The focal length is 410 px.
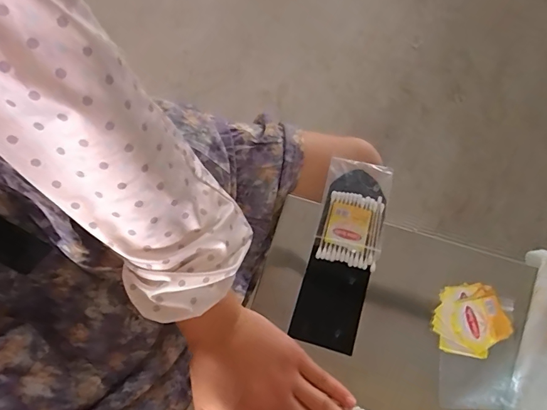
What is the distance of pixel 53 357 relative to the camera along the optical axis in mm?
395

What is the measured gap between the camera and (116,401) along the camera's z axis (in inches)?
15.28

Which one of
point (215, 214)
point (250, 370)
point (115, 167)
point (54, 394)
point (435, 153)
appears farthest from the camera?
point (435, 153)

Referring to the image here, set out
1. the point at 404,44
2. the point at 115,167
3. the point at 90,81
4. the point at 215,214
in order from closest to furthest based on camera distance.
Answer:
the point at 90,81, the point at 115,167, the point at 215,214, the point at 404,44

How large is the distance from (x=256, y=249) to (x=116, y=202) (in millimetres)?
199

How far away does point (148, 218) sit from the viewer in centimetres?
25.7

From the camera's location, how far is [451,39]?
1.118 m

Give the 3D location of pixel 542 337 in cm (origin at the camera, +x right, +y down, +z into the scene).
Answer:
(24.5, 12.1, 37.5)

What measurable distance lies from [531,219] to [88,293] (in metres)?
0.992

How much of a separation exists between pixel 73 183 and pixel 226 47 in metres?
0.972

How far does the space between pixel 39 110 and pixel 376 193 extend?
31.6 centimetres

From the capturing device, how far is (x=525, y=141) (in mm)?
1038

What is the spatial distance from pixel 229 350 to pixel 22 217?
0.692 feet

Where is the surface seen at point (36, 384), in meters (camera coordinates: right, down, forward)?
(-0.215, 0.163, 0.374)

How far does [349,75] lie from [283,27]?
0.236 meters

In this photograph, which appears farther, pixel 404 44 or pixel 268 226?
pixel 404 44

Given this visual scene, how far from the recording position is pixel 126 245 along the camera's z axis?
0.264 metres

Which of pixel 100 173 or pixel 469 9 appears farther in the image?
pixel 469 9

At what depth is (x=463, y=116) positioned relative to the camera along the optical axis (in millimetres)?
1053

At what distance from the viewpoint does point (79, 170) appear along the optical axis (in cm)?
23.0

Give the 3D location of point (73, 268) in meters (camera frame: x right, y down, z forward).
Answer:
(-0.200, 0.063, 0.413)

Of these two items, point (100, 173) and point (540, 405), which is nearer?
point (100, 173)

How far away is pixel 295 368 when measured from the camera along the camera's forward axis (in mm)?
348
